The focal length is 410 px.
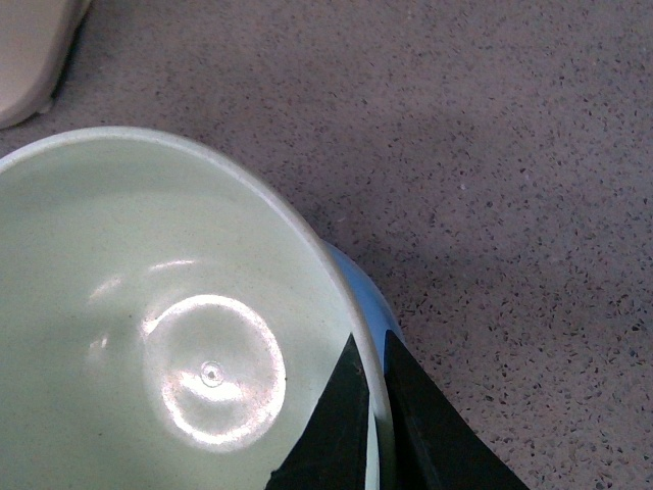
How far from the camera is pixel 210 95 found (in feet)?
0.836

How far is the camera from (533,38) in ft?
0.753

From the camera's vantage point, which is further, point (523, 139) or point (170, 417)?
point (523, 139)

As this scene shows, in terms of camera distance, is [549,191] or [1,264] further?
[549,191]

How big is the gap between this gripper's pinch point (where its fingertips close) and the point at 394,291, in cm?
10.8

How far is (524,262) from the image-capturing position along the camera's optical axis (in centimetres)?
19.8

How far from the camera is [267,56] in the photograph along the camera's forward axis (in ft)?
0.838

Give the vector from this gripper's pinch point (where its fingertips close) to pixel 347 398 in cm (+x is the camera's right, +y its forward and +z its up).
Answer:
(-0.4, -2.6, -0.5)

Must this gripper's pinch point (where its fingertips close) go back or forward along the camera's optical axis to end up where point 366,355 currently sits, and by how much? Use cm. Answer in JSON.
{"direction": "back", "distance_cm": 1.9}

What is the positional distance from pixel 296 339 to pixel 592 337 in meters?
0.143

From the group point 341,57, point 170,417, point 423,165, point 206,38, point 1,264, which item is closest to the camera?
point 1,264

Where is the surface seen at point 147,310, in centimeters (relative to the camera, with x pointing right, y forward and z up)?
(-6.4, 14.3, -2.2)

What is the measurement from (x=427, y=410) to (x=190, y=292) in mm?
97

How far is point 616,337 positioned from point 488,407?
67mm

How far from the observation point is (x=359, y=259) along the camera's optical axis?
0.212 m

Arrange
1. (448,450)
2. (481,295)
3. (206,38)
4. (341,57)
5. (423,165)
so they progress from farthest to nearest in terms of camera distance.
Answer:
(206,38)
(341,57)
(423,165)
(481,295)
(448,450)

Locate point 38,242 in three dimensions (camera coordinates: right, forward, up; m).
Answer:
(-0.086, 0.120, 0.002)

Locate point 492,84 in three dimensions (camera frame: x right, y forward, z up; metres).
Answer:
(0.093, 0.226, 0.093)

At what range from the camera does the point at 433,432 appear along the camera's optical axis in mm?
67

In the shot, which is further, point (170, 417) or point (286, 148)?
point (286, 148)

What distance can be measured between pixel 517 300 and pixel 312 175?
0.125 metres

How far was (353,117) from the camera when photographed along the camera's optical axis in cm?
23.4

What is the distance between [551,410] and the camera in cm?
18.1

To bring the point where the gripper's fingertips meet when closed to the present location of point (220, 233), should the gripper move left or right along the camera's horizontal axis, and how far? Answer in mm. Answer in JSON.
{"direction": "left", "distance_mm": 40}

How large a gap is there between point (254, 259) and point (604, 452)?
0.172m

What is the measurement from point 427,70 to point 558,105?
2.90 inches

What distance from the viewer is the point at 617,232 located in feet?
0.641
